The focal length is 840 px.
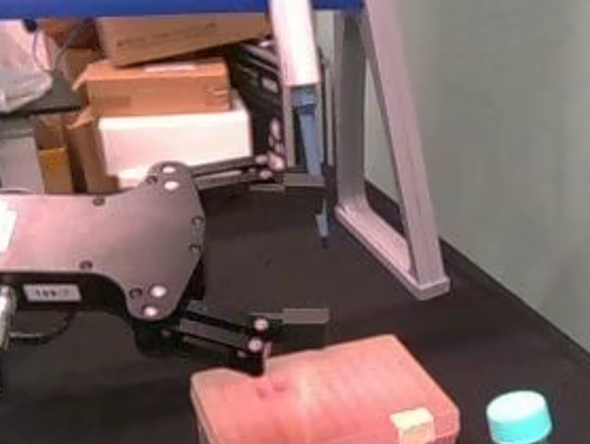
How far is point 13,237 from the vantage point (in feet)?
1.140

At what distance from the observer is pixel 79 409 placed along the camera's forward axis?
0.496m

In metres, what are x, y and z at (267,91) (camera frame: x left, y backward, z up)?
(0.054, -1.847, 0.276)

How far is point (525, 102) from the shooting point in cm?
117.0

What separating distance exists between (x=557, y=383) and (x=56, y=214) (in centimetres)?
32.1

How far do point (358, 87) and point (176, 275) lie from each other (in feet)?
1.204

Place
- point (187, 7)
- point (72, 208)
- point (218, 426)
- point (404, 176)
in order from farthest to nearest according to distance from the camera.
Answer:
point (404, 176) → point (187, 7) → point (218, 426) → point (72, 208)

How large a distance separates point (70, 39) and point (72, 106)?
98.8 cm

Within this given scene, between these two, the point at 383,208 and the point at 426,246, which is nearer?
the point at 426,246

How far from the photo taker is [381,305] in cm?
60.3

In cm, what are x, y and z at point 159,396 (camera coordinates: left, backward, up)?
(8.0, -50.5, -10.5)

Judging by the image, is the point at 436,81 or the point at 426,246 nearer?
the point at 426,246

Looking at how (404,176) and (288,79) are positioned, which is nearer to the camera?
(288,79)

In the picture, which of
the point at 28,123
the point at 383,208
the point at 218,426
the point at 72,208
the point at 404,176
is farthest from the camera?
the point at 28,123

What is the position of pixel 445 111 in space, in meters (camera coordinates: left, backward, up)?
(-0.251, -1.391, 0.184)

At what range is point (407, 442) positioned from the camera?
1.283 feet

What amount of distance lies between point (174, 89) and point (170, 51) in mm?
107

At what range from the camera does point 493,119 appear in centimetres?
125.5

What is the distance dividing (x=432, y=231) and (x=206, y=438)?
0.269 meters

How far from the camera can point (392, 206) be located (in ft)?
2.560

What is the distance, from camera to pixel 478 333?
56.4cm

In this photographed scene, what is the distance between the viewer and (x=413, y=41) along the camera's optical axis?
1.458 m

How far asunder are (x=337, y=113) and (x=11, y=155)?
29.41 inches
